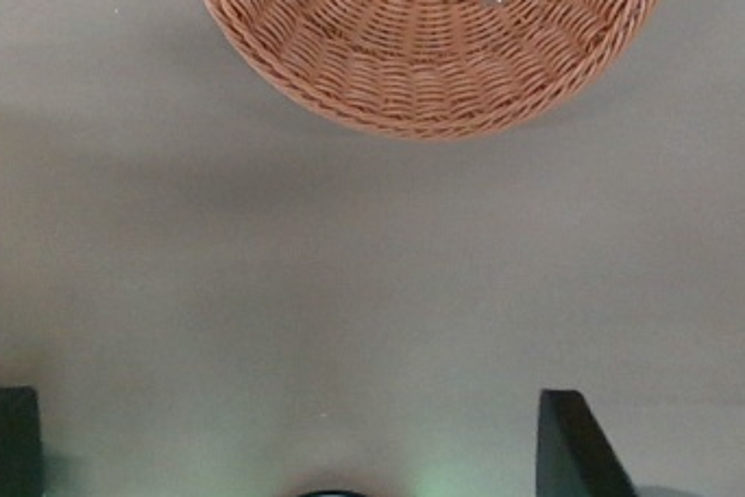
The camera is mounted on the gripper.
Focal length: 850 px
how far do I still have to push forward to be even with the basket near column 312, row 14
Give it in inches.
It's 16 inches.
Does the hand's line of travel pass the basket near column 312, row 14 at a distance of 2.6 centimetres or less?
Nope.
